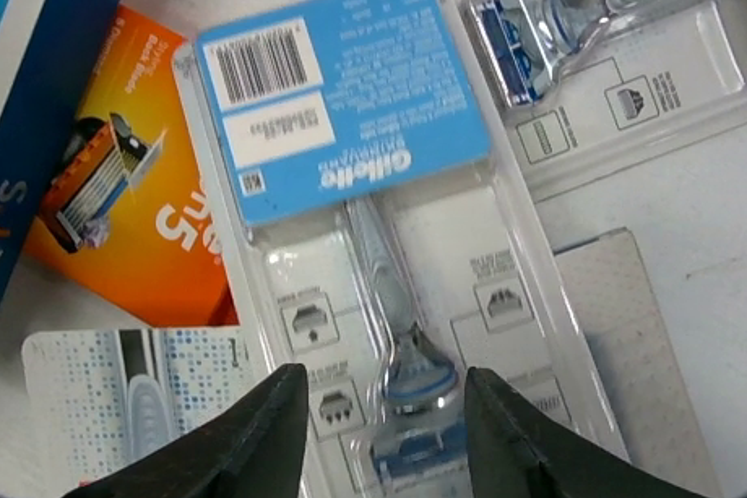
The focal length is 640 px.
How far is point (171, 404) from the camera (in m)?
0.22
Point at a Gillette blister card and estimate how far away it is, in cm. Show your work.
Position in the image: (341, 114)
Edges: (218, 131), (460, 61)
Span in the image = sqrt((460 - 218)^2 + (131 - 61)^2) = 252 px
Physical span: about 7.7 cm
Distance = focal length * physical span / span in the image = 640 * 7.7 / 252 = 19.6 cm
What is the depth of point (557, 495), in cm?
7.2
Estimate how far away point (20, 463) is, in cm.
26.7
